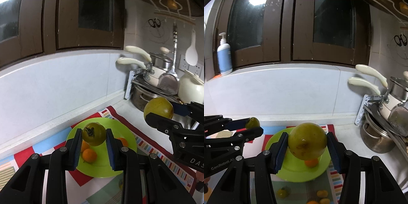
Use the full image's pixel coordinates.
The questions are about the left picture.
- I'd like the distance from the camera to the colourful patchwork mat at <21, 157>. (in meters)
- The colourful patchwork mat at <21, 157> has a depth from the camera of 0.19 meters.
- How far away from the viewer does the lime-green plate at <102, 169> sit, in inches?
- The distance from the camera to the lime-green plate at <102, 169> is 8 inches.
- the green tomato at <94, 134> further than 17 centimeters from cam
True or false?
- false
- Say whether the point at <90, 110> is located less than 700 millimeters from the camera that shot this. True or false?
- true
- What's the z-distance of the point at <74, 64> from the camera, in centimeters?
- In camera coordinates, the point at <74, 64> has a depth of 25 centimeters.
